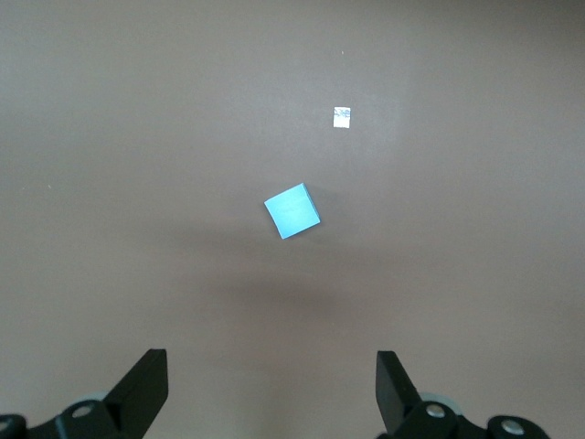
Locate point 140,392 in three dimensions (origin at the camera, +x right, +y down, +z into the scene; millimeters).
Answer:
(-54, 59, 123)

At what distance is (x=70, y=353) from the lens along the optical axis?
2.006 feet

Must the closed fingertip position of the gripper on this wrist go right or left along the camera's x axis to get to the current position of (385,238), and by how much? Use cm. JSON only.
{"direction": "right", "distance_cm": 15.4}

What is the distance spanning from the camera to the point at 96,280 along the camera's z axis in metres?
0.589

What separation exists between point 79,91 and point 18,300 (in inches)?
14.47

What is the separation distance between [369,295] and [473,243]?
0.606ft

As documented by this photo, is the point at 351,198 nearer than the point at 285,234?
No

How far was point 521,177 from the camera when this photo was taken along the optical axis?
546 mm

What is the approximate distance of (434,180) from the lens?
55.0 cm

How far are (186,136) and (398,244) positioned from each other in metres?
0.375

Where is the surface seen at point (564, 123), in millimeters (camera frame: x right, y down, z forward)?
(407, -152, 531)

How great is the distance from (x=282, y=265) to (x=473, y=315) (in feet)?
1.070

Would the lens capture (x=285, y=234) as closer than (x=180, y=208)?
Yes

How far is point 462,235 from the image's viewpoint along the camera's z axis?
563 millimetres

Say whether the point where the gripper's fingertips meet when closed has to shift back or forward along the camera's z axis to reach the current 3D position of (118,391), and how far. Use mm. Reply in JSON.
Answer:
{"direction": "back", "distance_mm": 49}

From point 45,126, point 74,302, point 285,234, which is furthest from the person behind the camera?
point 74,302

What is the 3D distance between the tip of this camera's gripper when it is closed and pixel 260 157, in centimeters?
42.2

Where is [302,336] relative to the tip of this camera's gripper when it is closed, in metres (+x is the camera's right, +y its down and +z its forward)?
(0.022, 0.127, 0.432)

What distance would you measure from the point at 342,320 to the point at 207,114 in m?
0.394

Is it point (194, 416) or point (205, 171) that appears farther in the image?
point (194, 416)

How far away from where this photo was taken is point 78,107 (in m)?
0.544

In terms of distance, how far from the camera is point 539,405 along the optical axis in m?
0.606

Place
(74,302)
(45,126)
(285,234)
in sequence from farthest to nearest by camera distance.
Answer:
(74,302) → (45,126) → (285,234)

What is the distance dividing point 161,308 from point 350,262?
0.325 metres

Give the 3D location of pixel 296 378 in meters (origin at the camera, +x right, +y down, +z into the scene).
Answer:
(0.002, 0.267, 0.609)

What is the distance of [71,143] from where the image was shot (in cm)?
55.3

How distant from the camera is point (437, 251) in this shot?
0.568 m
